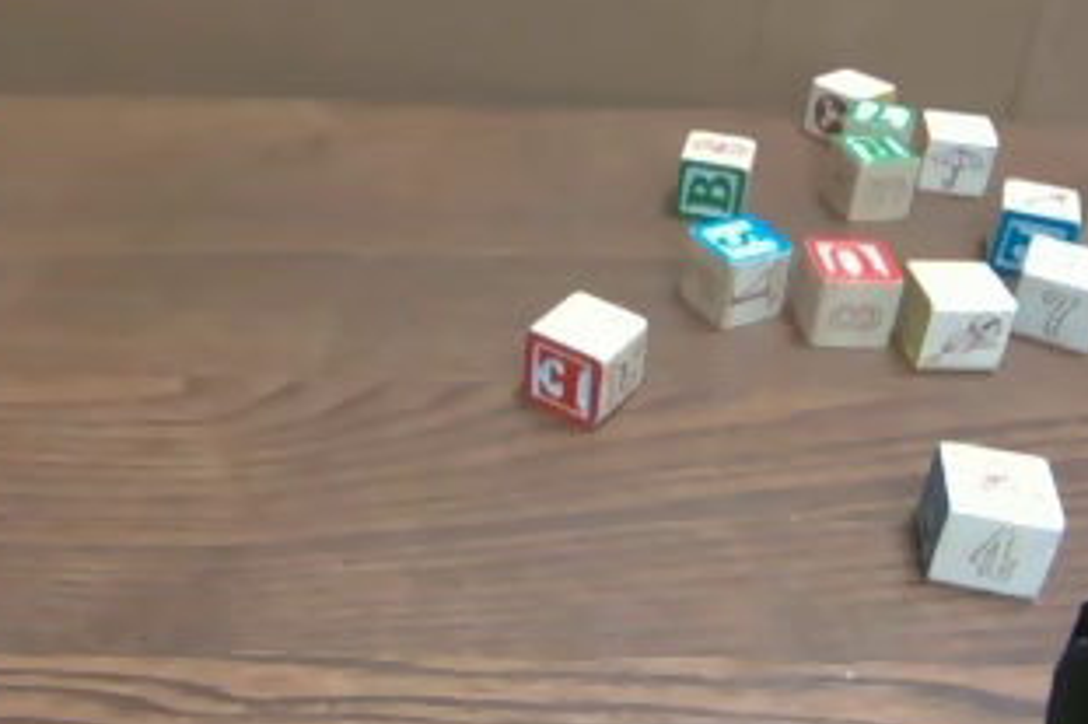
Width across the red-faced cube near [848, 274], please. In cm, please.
3.8 cm

